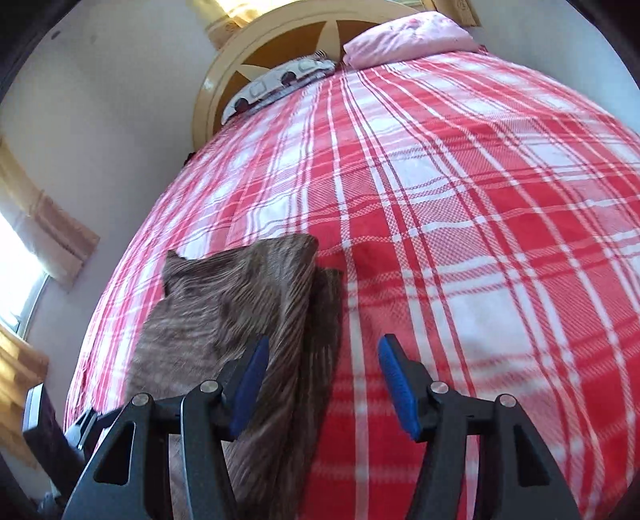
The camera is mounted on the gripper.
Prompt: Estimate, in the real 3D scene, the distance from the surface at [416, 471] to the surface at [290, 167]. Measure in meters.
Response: 0.376 m

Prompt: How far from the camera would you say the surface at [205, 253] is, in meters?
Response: 0.307 m

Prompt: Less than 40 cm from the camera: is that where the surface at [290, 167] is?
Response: yes

